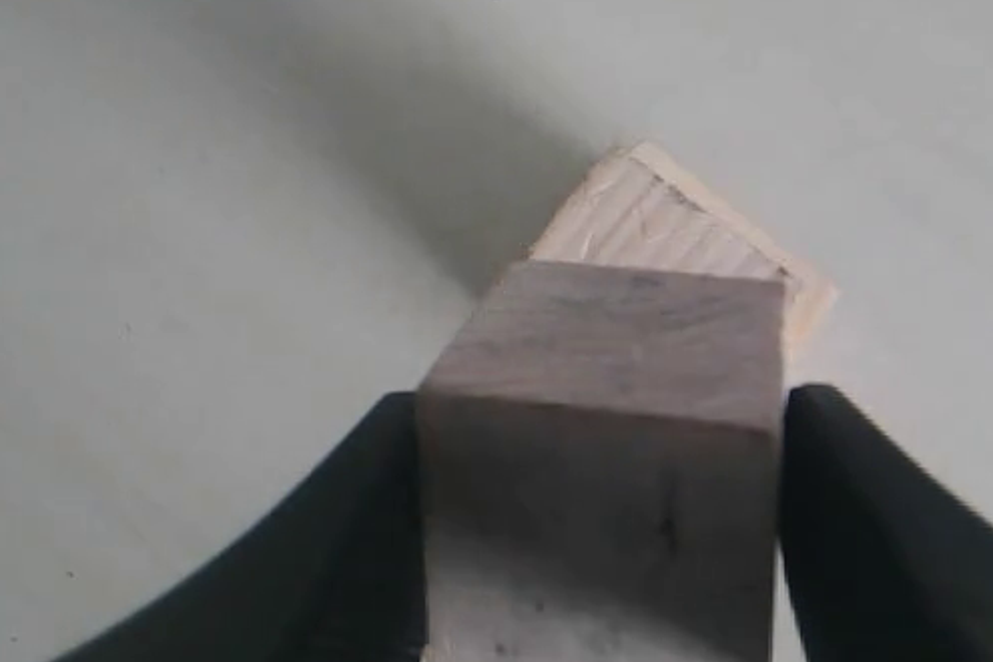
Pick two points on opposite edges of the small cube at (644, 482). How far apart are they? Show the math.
Physical size ≈ 3.7 cm
Opposite edges: (420, 482), (777, 482)
Size in pixels = 777 − 420 = 357 px
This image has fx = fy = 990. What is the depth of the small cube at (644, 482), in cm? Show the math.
Distance = focal length × physical size ÷ size in pixels = 990 × 3.7 ÷ 357 = 10.3 cm
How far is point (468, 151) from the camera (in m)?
0.402
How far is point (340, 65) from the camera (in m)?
0.411
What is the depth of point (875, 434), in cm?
10.3
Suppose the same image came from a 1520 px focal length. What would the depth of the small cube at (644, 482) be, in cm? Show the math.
Distance = focal length × physical size ÷ size in pixels = 1520 × 3.7 ÷ 357 = 15.8 cm
